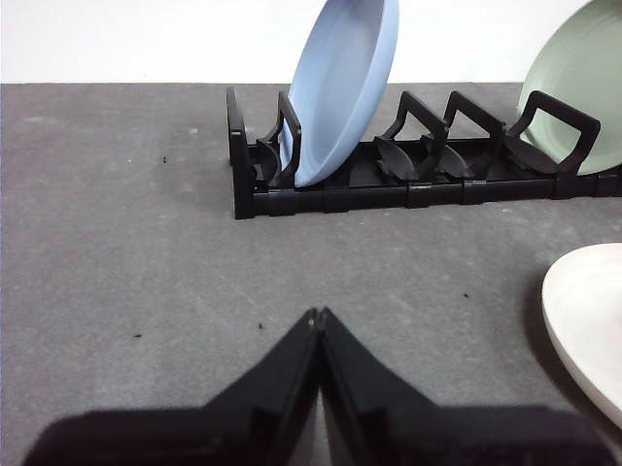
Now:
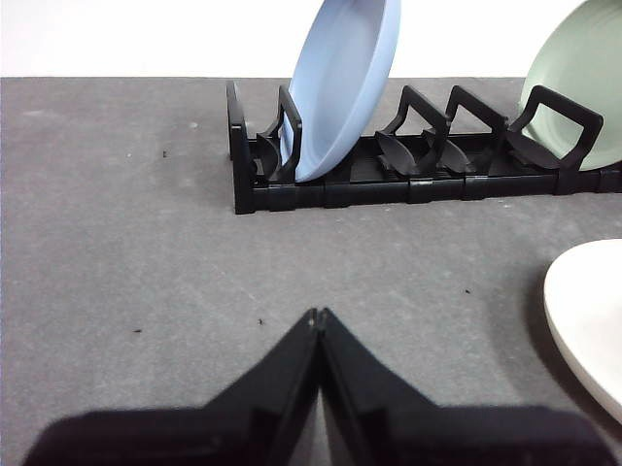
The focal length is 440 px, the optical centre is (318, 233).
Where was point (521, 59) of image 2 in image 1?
[520, 64]
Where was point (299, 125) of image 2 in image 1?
[299, 131]
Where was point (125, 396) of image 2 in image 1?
[126, 401]
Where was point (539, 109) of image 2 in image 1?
[537, 114]
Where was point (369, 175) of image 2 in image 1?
[368, 180]
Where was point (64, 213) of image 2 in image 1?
[65, 218]
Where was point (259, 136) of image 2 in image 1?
[258, 141]
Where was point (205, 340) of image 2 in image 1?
[205, 344]
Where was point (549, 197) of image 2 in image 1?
[547, 201]
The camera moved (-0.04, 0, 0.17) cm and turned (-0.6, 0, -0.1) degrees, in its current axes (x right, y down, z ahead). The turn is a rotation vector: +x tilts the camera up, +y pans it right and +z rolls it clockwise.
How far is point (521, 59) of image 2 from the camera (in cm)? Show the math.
Match in image 1: (520, 64)
Lens distortion: small
Without the rotation = (520, 64) rotated by (0.6, 0, 0.1) degrees = (521, 59)
Shift in x = 521 - 521 = 0 px, too small to triangulate
Estimated depth ≈ 79.8 cm
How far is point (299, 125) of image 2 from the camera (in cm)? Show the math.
Match in image 1: (299, 131)
Lens distortion: small
Without the rotation = (299, 131) rotated by (0.6, 0, 0.1) degrees = (299, 126)
Shift in y = 126 - 125 = 1 px, too small to triangulate
Estimated depth ≈ 37.2 cm
